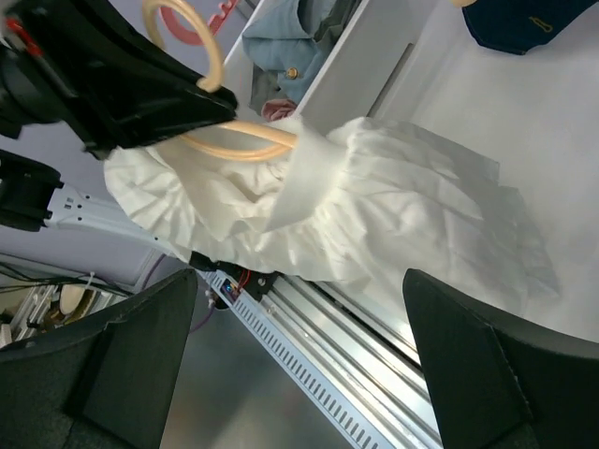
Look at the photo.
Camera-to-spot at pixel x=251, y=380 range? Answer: Its depth is about 609mm.
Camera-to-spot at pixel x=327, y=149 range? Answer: Its depth is about 237mm.
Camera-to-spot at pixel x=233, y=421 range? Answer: Its depth is about 602mm.
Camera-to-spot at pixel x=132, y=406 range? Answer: Its depth is about 93mm.
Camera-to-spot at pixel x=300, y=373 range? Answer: Its depth is about 558mm.
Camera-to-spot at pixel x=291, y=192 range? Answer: Its depth is about 242mm.
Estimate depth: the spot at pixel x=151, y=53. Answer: Estimated at 243mm.
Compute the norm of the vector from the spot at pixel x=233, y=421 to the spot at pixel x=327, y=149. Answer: Straight line: 536mm.
